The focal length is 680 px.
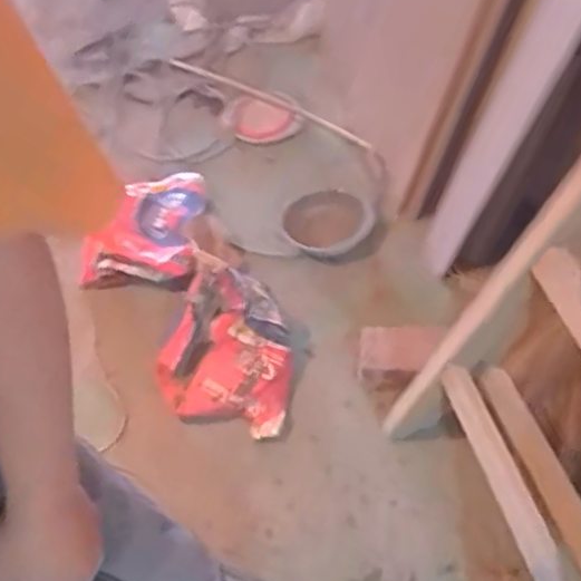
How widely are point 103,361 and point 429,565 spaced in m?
0.820

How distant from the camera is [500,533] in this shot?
1271 mm

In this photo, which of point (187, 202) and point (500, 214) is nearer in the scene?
point (187, 202)

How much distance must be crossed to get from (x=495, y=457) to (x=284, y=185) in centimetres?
102.8

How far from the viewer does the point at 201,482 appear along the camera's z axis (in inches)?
54.11

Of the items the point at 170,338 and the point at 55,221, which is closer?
the point at 55,221

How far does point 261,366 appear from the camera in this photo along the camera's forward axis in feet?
4.686

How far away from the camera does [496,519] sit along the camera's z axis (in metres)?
1.283

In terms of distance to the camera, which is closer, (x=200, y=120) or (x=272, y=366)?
(x=272, y=366)

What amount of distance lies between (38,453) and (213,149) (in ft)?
5.136

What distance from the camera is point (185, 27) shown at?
6.926ft

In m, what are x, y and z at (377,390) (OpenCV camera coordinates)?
(0.185, 0.214, 1.444)

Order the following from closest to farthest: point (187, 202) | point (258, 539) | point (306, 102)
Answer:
point (258, 539), point (187, 202), point (306, 102)

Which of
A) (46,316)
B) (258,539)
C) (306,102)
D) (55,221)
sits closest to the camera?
(55,221)

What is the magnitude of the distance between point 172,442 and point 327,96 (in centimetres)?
101.2

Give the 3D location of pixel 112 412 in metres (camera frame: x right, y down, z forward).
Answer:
(-0.392, 0.267, 1.482)

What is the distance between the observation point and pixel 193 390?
4.684 ft

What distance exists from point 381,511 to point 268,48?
1.368m

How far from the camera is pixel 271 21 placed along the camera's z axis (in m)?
2.116

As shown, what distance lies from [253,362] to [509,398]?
1.739ft

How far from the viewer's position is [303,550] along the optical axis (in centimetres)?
130.8

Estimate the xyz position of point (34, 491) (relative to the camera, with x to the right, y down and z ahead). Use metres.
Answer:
(-0.199, 0.156, 0.523)

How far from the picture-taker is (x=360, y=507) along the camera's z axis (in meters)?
1.342
